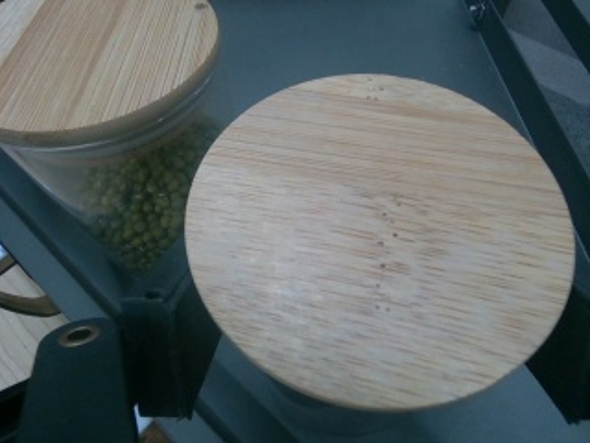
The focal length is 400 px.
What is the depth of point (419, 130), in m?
0.07
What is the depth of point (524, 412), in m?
0.11
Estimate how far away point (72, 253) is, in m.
0.15
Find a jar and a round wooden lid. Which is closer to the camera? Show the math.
Jar: at (76, 78), depth ≈ 8.8 cm
Round wooden lid: at (380, 237), depth ≈ 5.7 cm
Comparison: 5.7 < 8.8
Answer: round wooden lid
